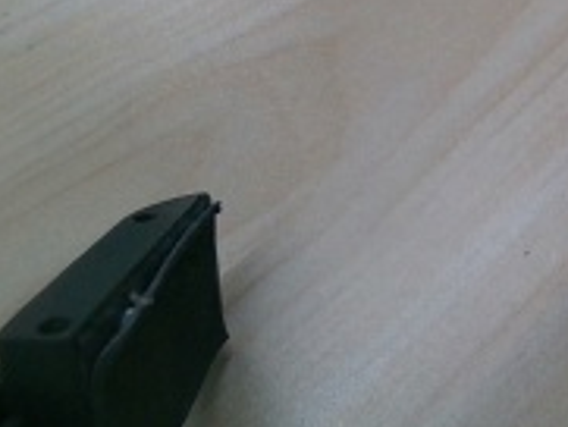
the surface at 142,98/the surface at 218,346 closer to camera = surface at 218,346
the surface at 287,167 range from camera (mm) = 123
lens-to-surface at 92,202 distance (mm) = 125
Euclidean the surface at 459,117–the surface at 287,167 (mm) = 33
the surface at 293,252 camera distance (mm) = 115
